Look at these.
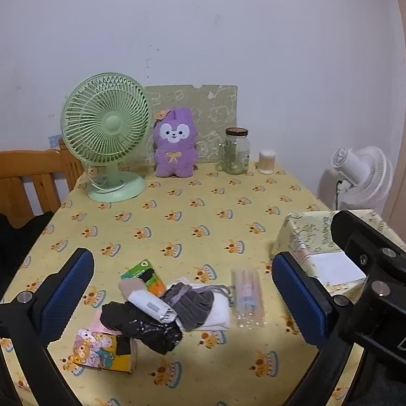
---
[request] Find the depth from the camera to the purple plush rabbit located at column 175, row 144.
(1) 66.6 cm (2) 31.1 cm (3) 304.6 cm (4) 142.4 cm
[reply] 1
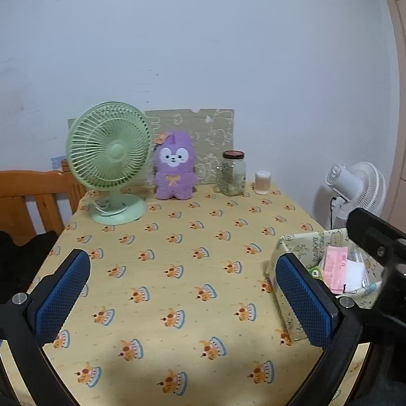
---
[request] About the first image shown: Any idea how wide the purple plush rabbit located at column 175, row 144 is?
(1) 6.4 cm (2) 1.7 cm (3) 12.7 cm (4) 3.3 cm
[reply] 3
